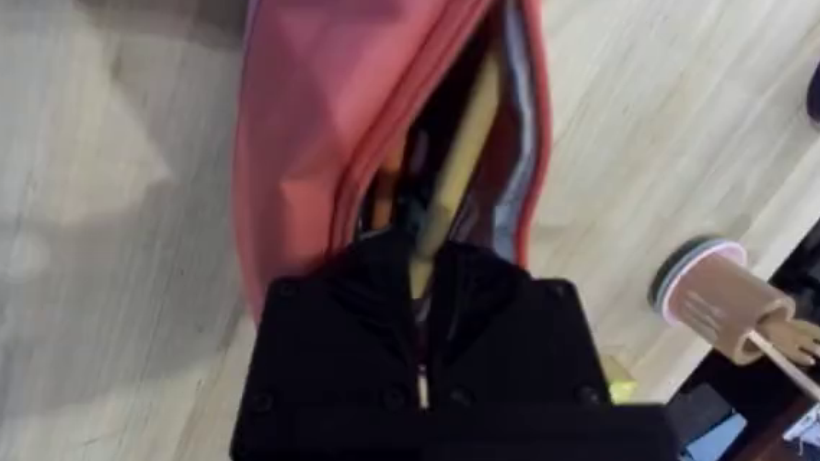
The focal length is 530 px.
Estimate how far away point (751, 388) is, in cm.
124.3
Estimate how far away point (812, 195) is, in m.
0.432
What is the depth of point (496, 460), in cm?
9.6
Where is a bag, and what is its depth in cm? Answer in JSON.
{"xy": [394, 48], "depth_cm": 16.3}
